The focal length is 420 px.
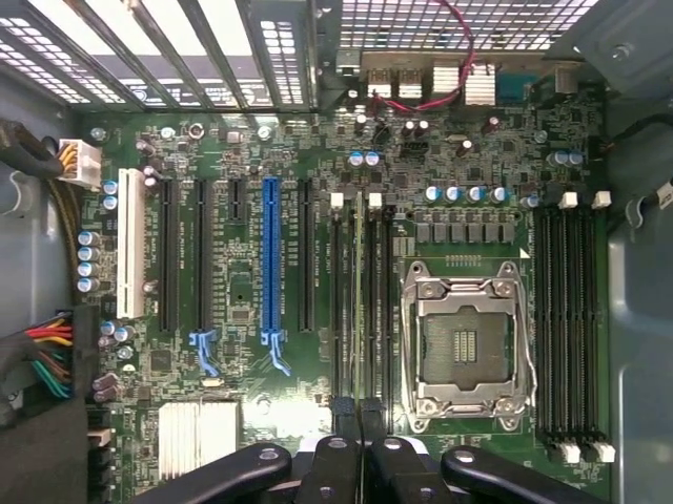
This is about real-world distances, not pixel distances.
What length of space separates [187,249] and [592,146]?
0.855 ft

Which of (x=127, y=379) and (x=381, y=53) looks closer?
(x=381, y=53)

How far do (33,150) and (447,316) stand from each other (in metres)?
0.239

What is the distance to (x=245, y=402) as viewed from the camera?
24.8 centimetres

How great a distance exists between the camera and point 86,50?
18.2 centimetres

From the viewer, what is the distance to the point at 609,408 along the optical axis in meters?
0.251

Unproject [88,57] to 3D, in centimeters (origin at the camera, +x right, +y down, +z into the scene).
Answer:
(-11.3, -9.2, 18.8)

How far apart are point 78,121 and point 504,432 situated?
1.058 ft

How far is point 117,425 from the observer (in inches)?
9.70

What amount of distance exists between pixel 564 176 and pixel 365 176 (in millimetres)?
125

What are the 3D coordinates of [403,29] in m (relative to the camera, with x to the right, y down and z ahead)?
(0.033, -0.111, 0.201)

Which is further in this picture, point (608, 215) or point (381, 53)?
point (608, 215)

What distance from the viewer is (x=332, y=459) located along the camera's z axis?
0.301 feet

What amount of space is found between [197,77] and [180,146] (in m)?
0.054

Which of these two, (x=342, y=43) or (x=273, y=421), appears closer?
(x=342, y=43)

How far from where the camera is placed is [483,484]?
8.5 cm

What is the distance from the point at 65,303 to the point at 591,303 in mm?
318

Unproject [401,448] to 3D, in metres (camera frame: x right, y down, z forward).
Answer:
(0.016, 0.046, 0.099)

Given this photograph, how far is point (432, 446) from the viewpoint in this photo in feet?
0.821

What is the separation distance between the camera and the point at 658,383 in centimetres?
22.1

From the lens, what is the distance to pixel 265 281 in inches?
9.62
